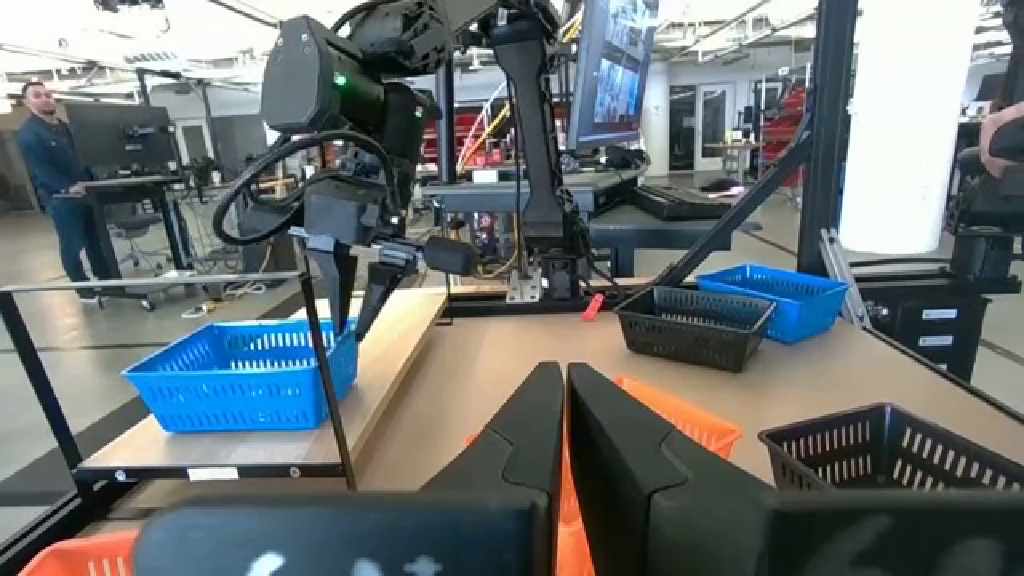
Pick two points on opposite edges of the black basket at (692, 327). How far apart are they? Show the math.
True size ≈ 15.6 cm
Opposite edges: (619, 314), (761, 337)
Size in the image = √((761 − 619)² + (337 − 314)²) = 144 px
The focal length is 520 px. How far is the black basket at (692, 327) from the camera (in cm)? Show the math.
Depth = focal length × true size / size in the image = 520 × 15.6 / 144 = 56.3 cm
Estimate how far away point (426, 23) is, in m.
0.40
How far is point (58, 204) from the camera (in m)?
2.89
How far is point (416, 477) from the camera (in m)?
0.42
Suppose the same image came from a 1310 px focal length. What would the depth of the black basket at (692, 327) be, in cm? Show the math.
Depth = focal length × true size / size in the image = 1310 × 15.6 / 144 = 141.9 cm
